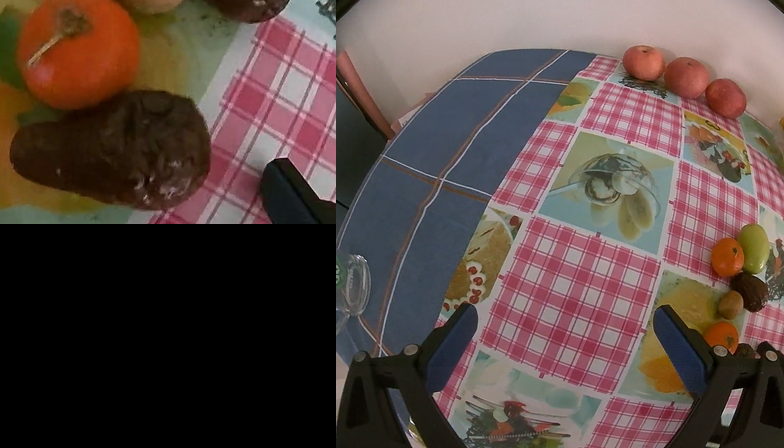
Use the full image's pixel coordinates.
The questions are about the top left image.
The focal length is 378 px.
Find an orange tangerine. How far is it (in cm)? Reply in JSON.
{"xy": [78, 50], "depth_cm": 9.7}
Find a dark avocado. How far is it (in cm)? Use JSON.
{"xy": [114, 150], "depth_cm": 9.2}
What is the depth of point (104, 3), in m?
0.102
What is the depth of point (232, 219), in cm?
11.0
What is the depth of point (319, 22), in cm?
13.0
